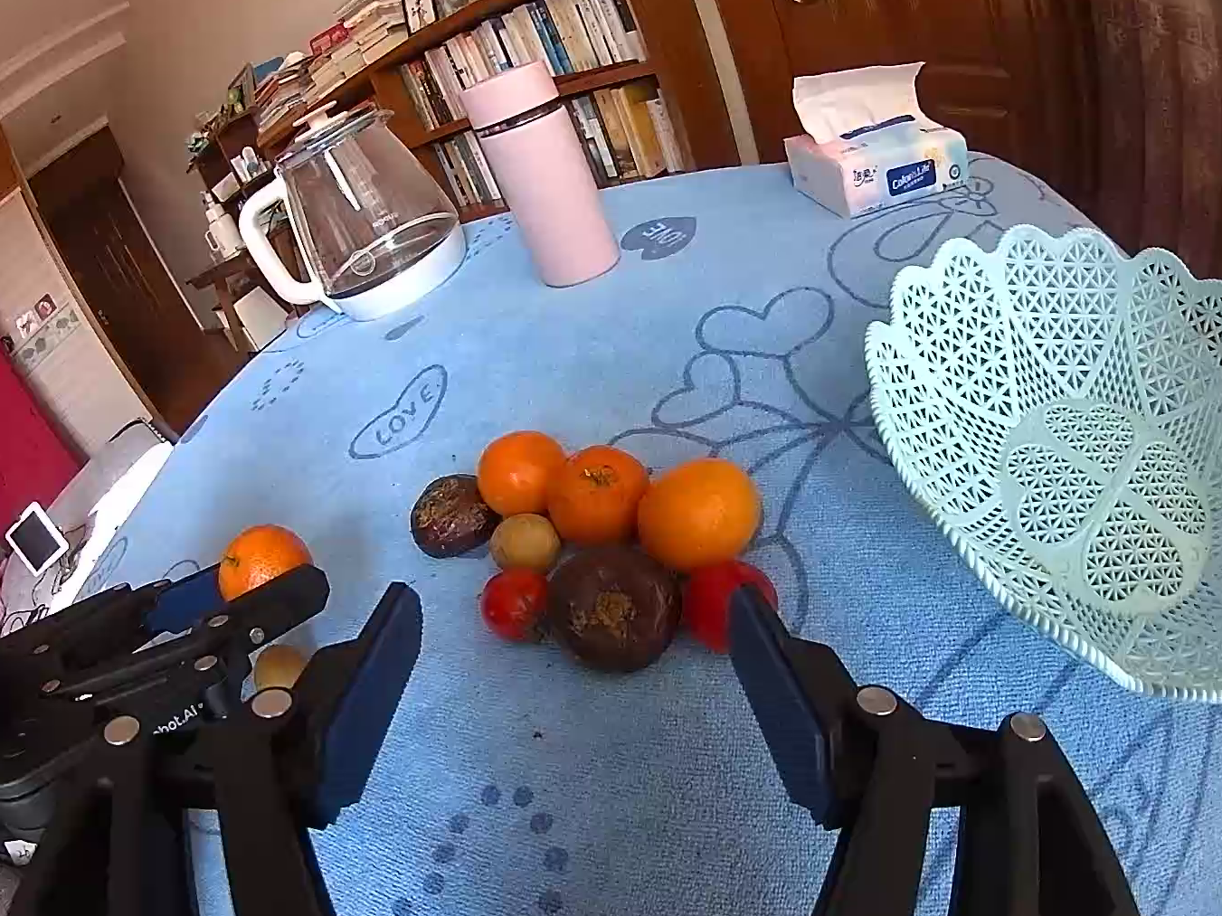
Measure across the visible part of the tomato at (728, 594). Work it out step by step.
True size ≈ 2.7 cm
Endpoints: (690, 629), (758, 568)
Size in the image = sqrt((758 - 690)^2 + (629 - 568)^2) = 91 px
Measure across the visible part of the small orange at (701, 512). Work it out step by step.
True size ≈ 4.2 cm
Endpoints: (639, 530), (760, 496)
Size in the image = sqrt((760 - 639)^2 + (530 - 496)^2) = 126 px
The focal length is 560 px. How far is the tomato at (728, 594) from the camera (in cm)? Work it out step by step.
Distance from the camera = focal length * true size / size in the image = 560 * 2.7 / 91 = 16.6 cm
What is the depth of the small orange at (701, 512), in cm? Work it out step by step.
Distance from the camera = focal length * true size / size in the image = 560 * 4.2 / 126 = 18.7 cm
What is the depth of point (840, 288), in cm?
27.6
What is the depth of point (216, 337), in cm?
378.2
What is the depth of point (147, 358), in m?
3.733
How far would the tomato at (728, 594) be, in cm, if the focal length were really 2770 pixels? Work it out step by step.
Distance from the camera = focal length * true size / size in the image = 2770 * 2.7 / 91 = 82.2 cm
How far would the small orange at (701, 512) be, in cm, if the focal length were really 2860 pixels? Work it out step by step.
Distance from the camera = focal length * true size / size in the image = 2860 * 4.2 / 126 = 95.3 cm
